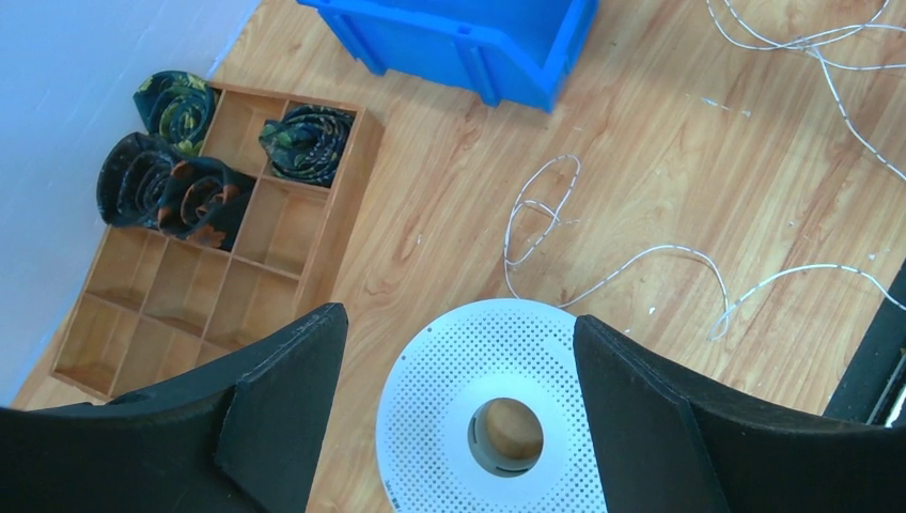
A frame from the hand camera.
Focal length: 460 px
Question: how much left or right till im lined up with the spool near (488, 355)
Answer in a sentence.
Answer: The arm's lateral step to align the jaws with the spool near (488, 355) is 2.0 cm to the right.

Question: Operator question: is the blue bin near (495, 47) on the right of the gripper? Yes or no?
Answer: yes

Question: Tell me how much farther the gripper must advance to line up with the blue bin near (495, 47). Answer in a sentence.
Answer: To be level with the blue bin near (495, 47), the gripper must still advance 26.7 cm.

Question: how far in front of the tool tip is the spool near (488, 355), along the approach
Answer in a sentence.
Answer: Along where the gripper points, the separation between its tips and the spool near (488, 355) is 8.5 cm.

